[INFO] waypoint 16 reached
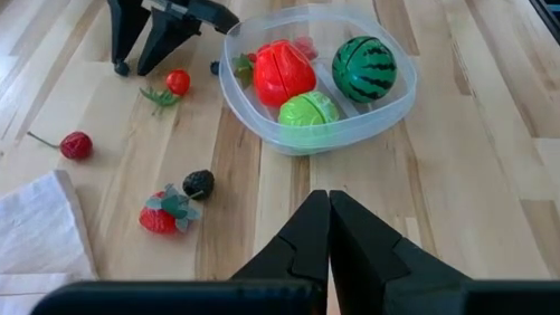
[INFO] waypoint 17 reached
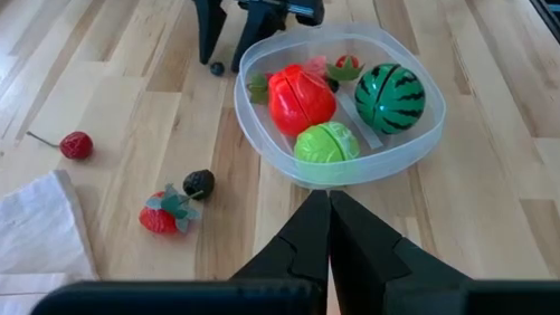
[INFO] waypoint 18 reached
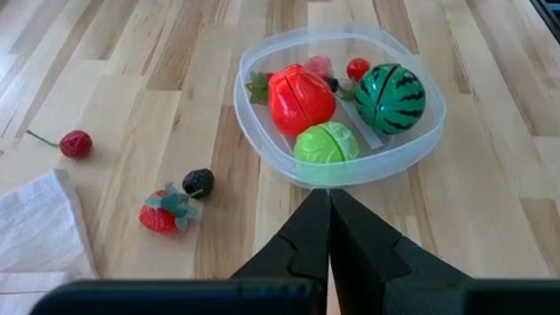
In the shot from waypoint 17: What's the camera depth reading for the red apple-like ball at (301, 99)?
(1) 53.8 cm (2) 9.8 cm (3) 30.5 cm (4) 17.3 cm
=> (3) 30.5 cm
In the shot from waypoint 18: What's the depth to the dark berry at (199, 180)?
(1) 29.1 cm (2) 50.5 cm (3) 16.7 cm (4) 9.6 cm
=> (1) 29.1 cm
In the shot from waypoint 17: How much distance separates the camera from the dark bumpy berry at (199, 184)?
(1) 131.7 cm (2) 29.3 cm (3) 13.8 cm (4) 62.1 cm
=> (2) 29.3 cm
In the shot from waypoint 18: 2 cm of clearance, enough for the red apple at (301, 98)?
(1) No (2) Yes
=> (1) No
